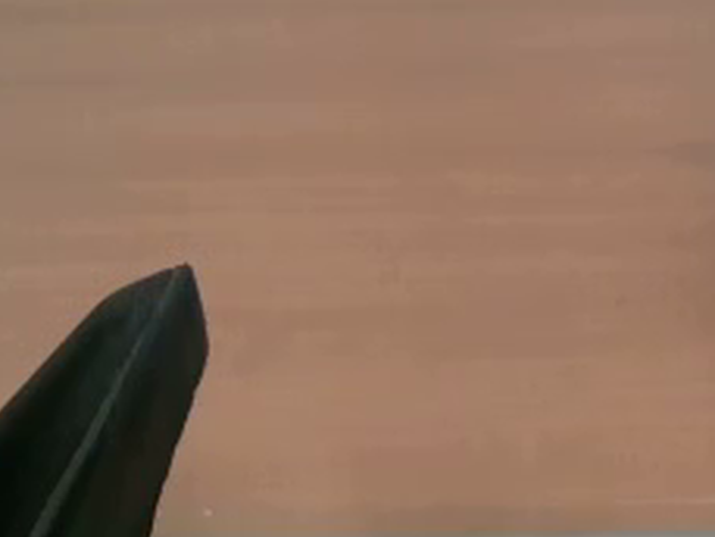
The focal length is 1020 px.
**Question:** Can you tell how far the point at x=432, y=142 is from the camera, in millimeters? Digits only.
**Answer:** 597

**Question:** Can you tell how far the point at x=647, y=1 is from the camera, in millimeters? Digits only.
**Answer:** 725

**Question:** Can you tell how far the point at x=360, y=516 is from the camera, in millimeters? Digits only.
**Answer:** 390

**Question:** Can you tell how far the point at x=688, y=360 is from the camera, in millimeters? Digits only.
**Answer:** 432

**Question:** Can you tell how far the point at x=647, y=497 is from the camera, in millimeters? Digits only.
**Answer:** 377

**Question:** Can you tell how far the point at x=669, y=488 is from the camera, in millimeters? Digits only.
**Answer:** 378

